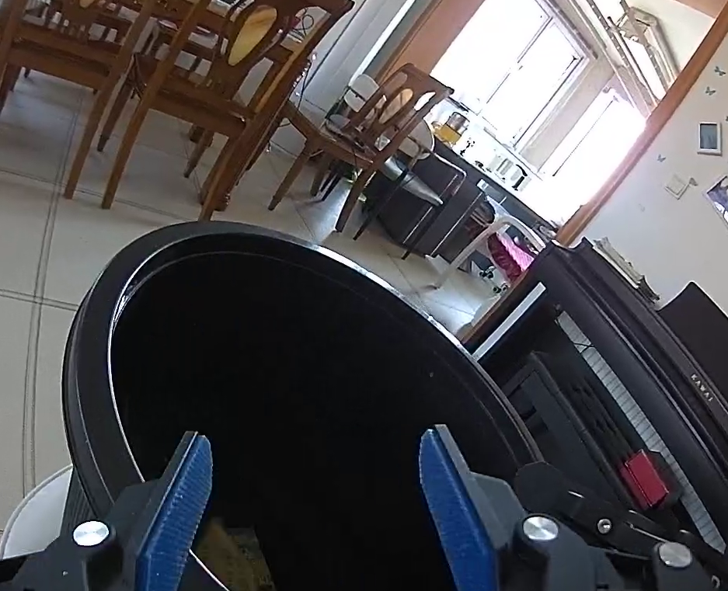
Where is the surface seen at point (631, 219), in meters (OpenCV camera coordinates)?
(1.077, -0.313, 1.694)

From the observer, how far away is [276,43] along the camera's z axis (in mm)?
1381

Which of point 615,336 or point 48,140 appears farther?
point 48,140

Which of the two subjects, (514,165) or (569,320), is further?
(514,165)

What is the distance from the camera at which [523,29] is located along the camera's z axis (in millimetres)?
3626

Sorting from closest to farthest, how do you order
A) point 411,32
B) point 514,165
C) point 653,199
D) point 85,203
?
1. point 85,203
2. point 653,199
3. point 411,32
4. point 514,165

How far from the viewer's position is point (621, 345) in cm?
123.7

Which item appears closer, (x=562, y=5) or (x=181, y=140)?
(x=181, y=140)

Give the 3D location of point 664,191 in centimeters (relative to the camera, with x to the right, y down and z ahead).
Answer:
(120.4, -42.4, 160.6)

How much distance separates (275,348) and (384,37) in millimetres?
3212

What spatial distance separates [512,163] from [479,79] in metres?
0.80

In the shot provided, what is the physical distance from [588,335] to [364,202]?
1873 mm

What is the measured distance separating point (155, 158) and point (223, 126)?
60.9 cm

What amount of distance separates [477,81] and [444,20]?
0.80 meters

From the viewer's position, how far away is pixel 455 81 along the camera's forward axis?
369.6 centimetres

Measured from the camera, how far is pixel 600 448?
3.787 feet

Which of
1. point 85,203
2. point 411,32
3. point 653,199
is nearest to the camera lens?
point 85,203

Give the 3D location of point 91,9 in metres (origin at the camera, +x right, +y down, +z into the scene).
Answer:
(-0.759, -0.852, 1.043)

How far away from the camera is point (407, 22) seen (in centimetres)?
311.3

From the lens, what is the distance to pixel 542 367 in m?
1.33

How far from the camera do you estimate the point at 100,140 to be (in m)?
1.70

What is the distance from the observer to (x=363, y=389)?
0.33m

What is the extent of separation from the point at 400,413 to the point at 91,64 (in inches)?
58.51
